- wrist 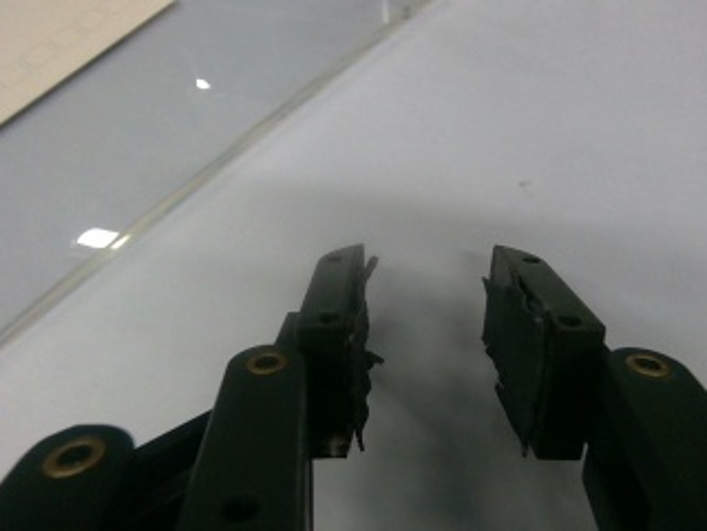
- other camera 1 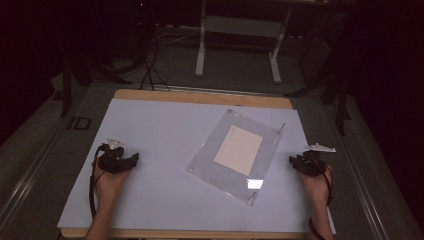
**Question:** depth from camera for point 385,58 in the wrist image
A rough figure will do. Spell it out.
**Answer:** seventeen centimetres

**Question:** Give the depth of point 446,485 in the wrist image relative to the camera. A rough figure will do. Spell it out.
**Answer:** eleven centimetres

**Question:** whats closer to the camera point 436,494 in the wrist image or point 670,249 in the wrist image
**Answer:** point 436,494 in the wrist image

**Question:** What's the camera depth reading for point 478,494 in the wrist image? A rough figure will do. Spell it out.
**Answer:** eleven centimetres

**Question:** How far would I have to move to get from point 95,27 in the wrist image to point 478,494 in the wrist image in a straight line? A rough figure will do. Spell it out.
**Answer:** twenty centimetres

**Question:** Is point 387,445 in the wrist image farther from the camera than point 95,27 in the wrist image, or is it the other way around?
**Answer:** point 95,27 in the wrist image

